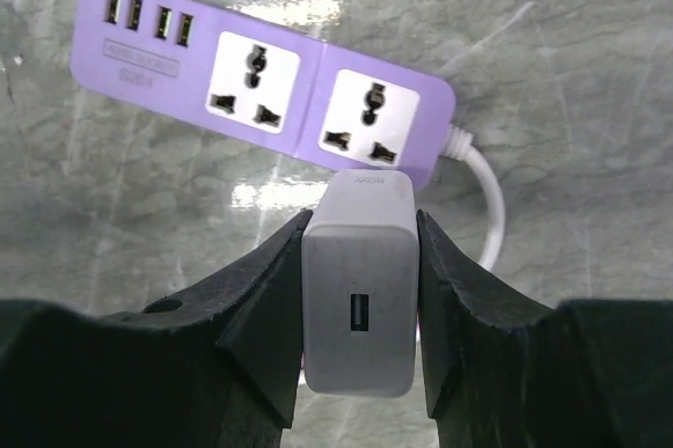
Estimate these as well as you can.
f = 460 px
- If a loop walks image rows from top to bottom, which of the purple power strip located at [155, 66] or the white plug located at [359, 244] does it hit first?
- The purple power strip.
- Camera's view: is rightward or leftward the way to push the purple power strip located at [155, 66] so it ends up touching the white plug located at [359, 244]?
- Rightward.
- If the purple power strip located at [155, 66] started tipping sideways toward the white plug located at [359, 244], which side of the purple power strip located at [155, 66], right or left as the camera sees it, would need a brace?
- Right.
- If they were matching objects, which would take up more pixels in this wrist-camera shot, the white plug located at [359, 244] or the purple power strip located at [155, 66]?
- The white plug.
